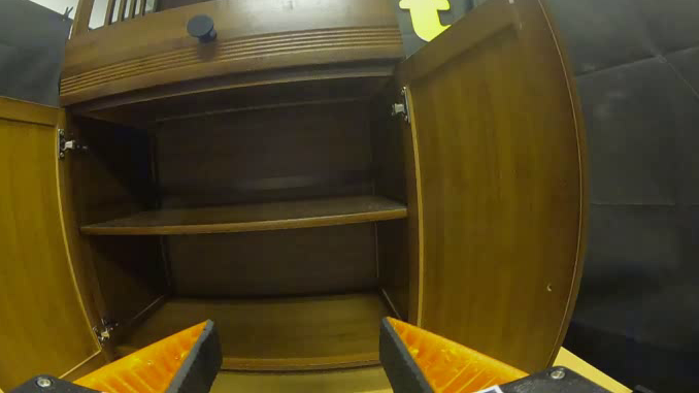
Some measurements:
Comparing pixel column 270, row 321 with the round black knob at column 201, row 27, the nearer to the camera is the round black knob at column 201, row 27.
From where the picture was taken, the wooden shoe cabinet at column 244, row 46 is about 36 cm away.
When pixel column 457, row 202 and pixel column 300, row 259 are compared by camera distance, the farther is pixel column 300, row 259.
